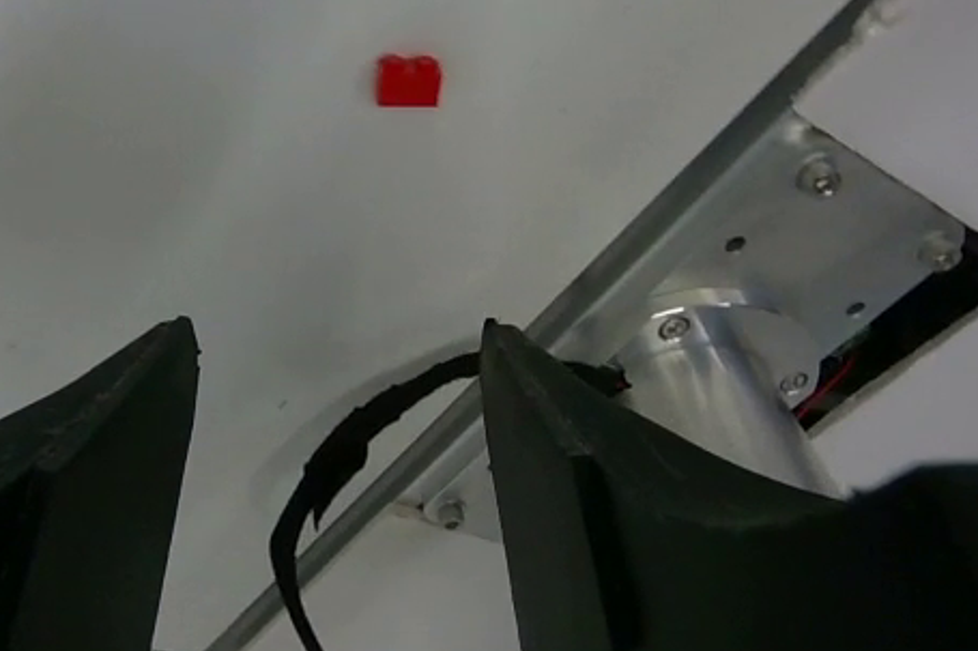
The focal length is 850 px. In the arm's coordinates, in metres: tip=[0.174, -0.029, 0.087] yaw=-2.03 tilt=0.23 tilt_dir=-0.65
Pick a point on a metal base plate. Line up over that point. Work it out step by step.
Metal base plate: pixel (798, 235)
Where the gripper would land: (329, 104)
Offset right in the image ≈ 0.133 m
Offset up in the image ≈ -0.039 m
Image right, in the arm's axes = (cos(yaw), sin(yaw)) = (cos(-2.03), sin(-2.03)) = (-0.443, -0.896)
Image up, in the arm's axes = (-sin(yaw), cos(yaw)) = (0.896, -0.443)
Move = offset right × image right + offset up × image up = 0.133 × (-0.443, -0.896) + (-0.039) × (0.896, -0.443) = (-0.094, -0.102) m
Target = tip + move = (0.174, -0.029) + (-0.094, -0.102) = (0.080, -0.131) m
Length of the move = √((-0.094)² + (-0.102)²) = 0.139 m
Lined up to begin with (within 0.02 m)? 0.139 ≥ 0.02, so no
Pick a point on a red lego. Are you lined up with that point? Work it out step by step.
Red lego: pixel (409, 80)
Where the gripper would land: (329, 104)
Offset right in the image ≈ 0.020 m
Offset up in the image ≈ 0.009 m
Image right, in the arm's axes = (cos(yaw), sin(yaw)) = (cos(-2.03), sin(-2.03)) = (-0.443, -0.896)
Image up, in the arm's axes = (-sin(yaw), cos(yaw)) = (0.896, -0.443)
Move = offset right × image right + offset up × image up = 0.020 × (-0.443, -0.896) + 0.009 × (0.896, -0.443) = (-0.001, -0.022) m
Target = tip + move = (0.174, -0.029) + (-0.001, -0.022) = (0.173, -0.051) m
Length of the move = √((-0.001)² + (-0.022)²) = 0.022 m
Lined up (within 0.02 m)? 0.022 ≥ 0.02, so no
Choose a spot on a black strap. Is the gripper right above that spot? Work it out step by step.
Black strap: pixel (334, 460)
Where the gripper would land: (329, 104)
Offset right in the image ≈ -0.003 m
Offset up in the image ≈ -0.121 m
Image right, in the arm's axes = (cos(yaw), sin(yaw)) = (cos(-2.03), sin(-2.03)) = (-0.443, -0.896)
Image up, in the arm's axes = (-sin(yaw), cos(yaw)) = (0.896, -0.443)
Move = offset right × image right + offset up × image up = -0.003 × (-0.443, -0.896) + (-0.121) × (0.896, -0.443) = (-0.107, 0.056) m
Target = tip + move = (0.174, -0.029) + (-0.107, 0.056) = (0.067, 0.027) m
Length of the move = √((-0.107)² + 0.056²) = 0.121 m
Lined up (within 0.02 m)? 0.121 ≥ 0.02, so no
